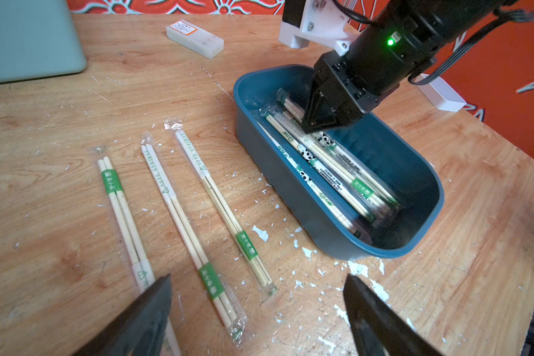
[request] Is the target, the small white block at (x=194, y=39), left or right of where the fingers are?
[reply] Left.
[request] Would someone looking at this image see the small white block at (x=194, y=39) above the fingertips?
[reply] Yes.
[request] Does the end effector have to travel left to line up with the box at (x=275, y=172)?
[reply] No.
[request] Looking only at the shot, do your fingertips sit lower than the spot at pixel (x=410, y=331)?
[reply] No.
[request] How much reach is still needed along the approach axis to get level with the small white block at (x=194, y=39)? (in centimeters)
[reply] 36.5 cm.
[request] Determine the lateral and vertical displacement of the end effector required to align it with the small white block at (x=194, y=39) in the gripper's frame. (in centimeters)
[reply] 11.2 cm to the left, 12.7 cm up.
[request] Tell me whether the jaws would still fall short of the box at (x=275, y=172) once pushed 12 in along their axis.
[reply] No.
